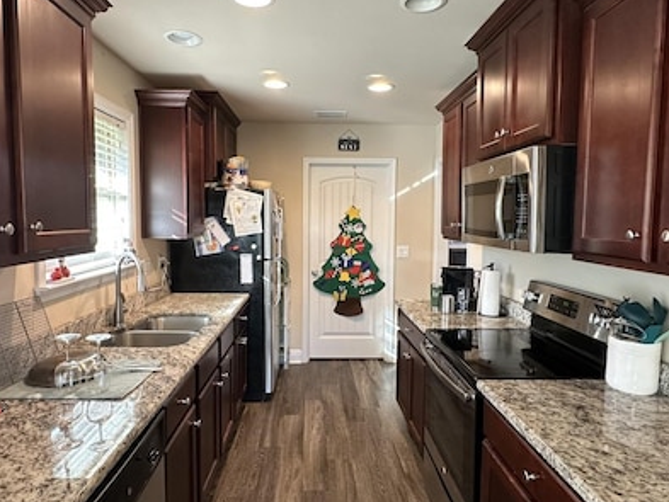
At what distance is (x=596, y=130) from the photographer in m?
1.64

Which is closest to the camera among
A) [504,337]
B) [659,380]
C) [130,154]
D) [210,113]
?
[659,380]

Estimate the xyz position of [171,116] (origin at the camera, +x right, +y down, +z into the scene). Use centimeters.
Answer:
(-109, -89, 309)

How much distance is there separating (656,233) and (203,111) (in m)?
2.94

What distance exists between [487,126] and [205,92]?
203 cm

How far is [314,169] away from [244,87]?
144cm

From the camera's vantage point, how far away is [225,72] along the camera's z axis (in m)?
3.01

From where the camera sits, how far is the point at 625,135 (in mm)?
1491

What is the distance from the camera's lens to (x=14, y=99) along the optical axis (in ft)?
4.14

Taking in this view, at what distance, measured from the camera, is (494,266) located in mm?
3105

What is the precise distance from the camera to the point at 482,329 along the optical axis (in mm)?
2581

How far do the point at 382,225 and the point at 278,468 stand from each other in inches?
104

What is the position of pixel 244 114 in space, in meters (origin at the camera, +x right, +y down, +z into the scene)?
(-0.84, -1.26, 4.30)

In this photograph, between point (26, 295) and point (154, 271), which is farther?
point (154, 271)

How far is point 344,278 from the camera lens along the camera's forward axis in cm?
473

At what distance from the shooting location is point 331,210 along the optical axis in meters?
4.74

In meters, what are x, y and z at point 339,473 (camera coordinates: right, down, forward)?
(0.03, 1.32, 2.78)

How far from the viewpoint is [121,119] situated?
2.84 metres

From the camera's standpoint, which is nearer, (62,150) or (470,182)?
(62,150)

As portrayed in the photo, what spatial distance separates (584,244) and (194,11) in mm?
1893

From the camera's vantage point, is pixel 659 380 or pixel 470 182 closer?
pixel 659 380

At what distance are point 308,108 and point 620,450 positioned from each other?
3418 millimetres

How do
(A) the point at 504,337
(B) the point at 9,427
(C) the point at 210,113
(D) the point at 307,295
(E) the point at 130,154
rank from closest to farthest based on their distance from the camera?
1. (B) the point at 9,427
2. (A) the point at 504,337
3. (E) the point at 130,154
4. (C) the point at 210,113
5. (D) the point at 307,295
